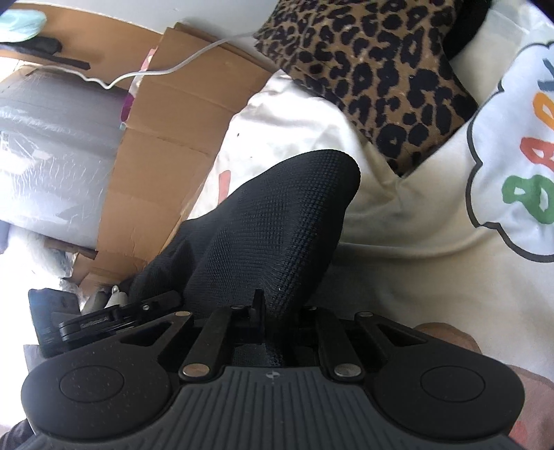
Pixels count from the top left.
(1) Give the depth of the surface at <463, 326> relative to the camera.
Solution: 112 mm
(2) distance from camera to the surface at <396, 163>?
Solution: 166 mm
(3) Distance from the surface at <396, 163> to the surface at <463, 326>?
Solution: 120 mm
